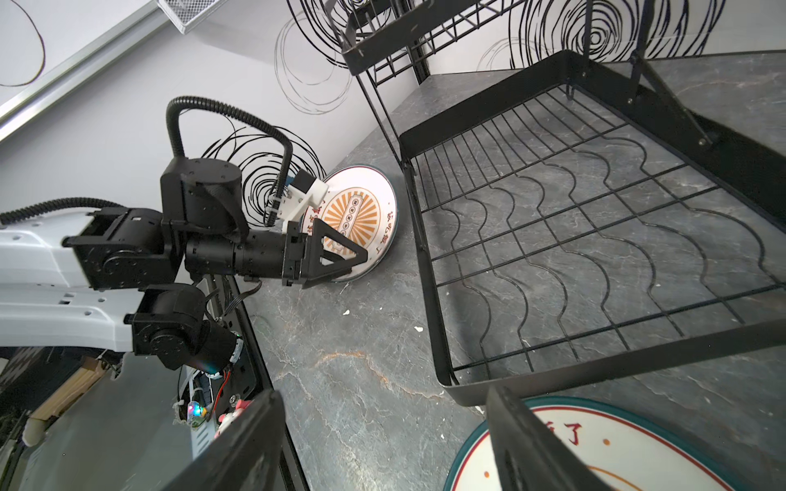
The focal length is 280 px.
Input: which way sideways does the plate at x=358, y=208 need to go in the picture to line up with the gripper?
Output: right
Input: Suppose the dish rack at x=599, y=212 doesn't move. Would the plate at x=358, y=208 have to travel farther from the camera or closer to the camera to reach it?
Output: closer
Input: Compared with the plate at x=358, y=208, is the dish rack at x=599, y=212 on the right or the left in the picture?
Output: right
